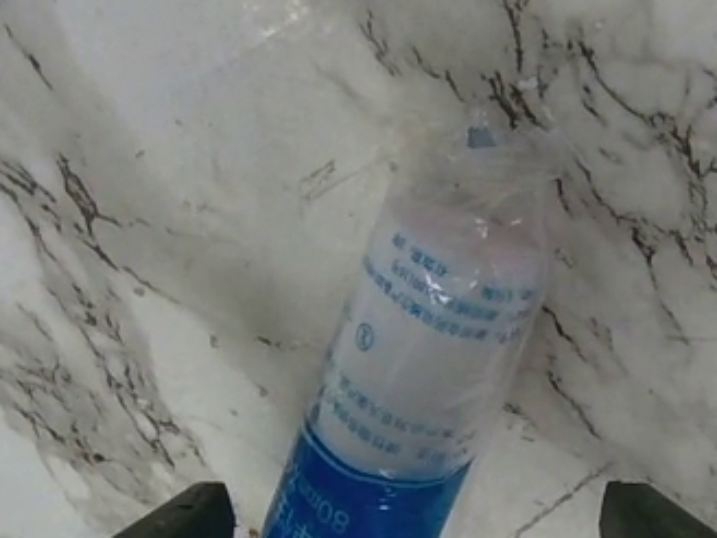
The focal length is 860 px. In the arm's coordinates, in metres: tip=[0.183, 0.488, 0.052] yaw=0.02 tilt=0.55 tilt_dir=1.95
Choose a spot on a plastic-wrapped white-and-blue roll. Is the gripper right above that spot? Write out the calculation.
Plastic-wrapped white-and-blue roll: at (442, 305)
Going straight down, the gripper lands at: (422, 482)
Gap right in the image ≈ 0.005 m
Gap up in the image ≈ 0.034 m
Image right, in the arm's axes = (cos(yaw), sin(yaw)) = (cos(0.02), sin(0.02)) = (1.000, 0.020)
Image up, in the arm's axes = (-sin(yaw), cos(yaw)) = (-0.020, 1.000)
Move = gap right · image right + gap up · image up = 0.005 · (1.000, 0.020) + 0.034 · (-0.020, 1.000) = (0.004, 0.034) m
Goal = tip + move = (0.183, 0.488) + (0.004, 0.034) = (0.187, 0.522) m
Distance to move = √(0.004² + 0.034²) = 0.034 m
Lined up (within 0.02 m)? 0.034 ≥ 0.02, so no
